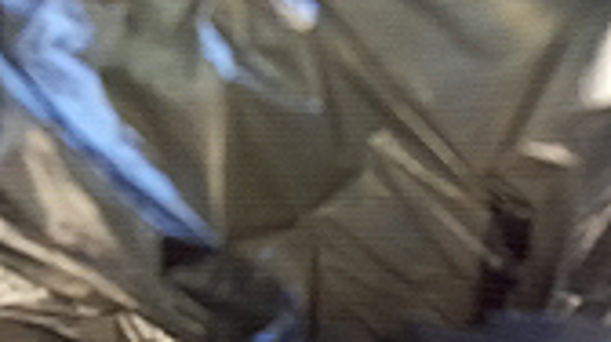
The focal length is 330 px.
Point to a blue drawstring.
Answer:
(110,147)

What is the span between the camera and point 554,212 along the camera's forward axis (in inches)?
4.35

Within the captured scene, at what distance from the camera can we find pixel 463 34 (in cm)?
12.8

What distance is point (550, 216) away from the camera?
0.364 feet

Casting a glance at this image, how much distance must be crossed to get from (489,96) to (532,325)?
0.091 metres

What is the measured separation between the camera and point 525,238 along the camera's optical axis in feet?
0.377

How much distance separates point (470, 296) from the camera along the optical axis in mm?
136

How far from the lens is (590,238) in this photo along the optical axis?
11.8 centimetres

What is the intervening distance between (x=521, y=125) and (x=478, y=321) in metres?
0.079

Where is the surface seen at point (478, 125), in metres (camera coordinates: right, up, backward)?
(0.071, 0.019, -0.135)

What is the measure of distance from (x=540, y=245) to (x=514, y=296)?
21mm

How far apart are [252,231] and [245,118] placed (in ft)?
0.159

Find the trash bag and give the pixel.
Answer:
[310, 172]

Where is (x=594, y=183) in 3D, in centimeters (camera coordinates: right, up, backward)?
(11.2, -0.5, -12.8)

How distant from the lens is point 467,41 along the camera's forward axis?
0.128 meters

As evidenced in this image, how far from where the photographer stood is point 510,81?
128 millimetres
